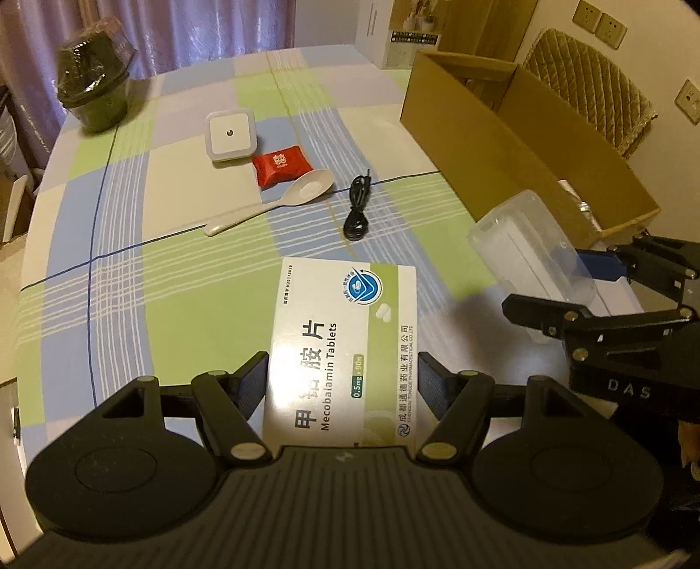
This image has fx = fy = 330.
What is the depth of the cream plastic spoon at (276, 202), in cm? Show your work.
Physical size ≈ 15.4 cm
Opposite edges: (207, 236), (333, 175)
Apparent size = √((333 − 207)² + (236 − 175)²) = 140 px
Distance = focal length × physical size ÷ apparent size = 330 × 15.4 ÷ 140 = 36.3 cm
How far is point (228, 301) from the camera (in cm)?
29.1
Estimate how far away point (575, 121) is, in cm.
35.4
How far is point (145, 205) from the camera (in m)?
0.336
